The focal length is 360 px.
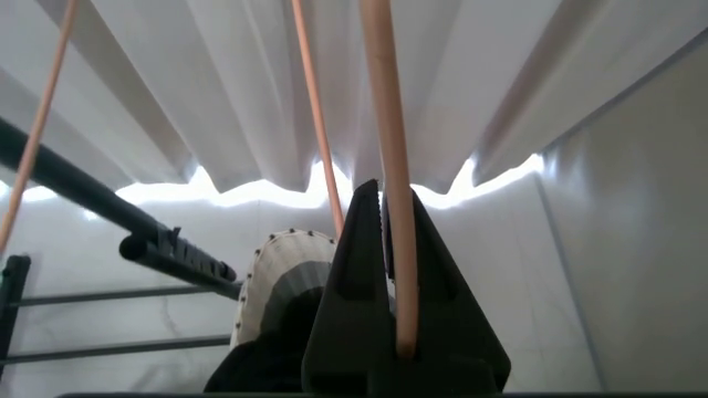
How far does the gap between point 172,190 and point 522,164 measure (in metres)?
1.16

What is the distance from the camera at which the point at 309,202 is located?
1.11m

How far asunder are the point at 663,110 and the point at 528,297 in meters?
0.60

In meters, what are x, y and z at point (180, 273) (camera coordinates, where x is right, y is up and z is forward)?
(-0.197, -0.087, 0.409)

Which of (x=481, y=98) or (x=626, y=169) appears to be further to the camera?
(x=626, y=169)

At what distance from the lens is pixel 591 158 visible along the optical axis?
104.2 centimetres

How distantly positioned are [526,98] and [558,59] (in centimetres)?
12.1

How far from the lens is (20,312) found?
0.96 metres

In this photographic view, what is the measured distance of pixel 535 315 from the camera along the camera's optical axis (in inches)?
41.68

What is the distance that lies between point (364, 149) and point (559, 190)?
0.74 meters

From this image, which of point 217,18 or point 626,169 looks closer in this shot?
point 217,18

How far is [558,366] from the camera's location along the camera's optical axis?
101.8 centimetres

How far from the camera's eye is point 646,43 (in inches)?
27.87

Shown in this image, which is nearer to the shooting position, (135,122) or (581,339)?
(135,122)

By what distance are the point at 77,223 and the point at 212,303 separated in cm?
47.7

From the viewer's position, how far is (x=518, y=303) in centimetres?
106.7

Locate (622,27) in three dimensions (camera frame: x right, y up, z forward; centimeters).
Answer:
(48.8, 31.0, 63.5)

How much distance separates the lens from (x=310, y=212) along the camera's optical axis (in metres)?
1.11

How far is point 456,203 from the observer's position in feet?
3.81

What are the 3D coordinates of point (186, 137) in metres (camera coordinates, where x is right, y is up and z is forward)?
(-0.370, 0.136, 0.793)

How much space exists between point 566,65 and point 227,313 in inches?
40.07

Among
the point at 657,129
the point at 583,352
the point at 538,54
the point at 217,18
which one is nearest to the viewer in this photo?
the point at 217,18

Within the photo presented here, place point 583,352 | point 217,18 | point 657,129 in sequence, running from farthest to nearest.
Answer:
point 583,352 > point 657,129 > point 217,18
